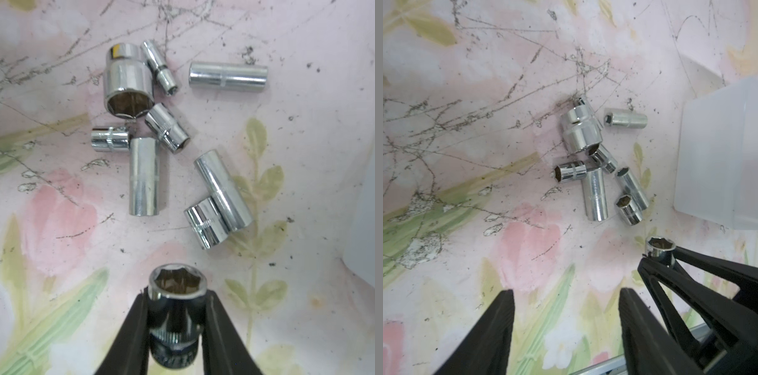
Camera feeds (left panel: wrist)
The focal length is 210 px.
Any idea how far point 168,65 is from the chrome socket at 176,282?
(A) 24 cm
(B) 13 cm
(B)
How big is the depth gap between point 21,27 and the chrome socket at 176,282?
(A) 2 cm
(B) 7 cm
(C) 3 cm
(B)
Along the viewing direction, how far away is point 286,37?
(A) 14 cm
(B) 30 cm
(A)
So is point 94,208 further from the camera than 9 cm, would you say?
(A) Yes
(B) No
(A)
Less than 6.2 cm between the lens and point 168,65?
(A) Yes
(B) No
(B)
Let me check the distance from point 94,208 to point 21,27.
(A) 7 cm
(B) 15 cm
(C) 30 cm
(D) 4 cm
(B)
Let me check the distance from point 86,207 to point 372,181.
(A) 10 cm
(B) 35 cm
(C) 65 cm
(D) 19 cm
(D)
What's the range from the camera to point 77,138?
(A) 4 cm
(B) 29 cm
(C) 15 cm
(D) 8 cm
(C)
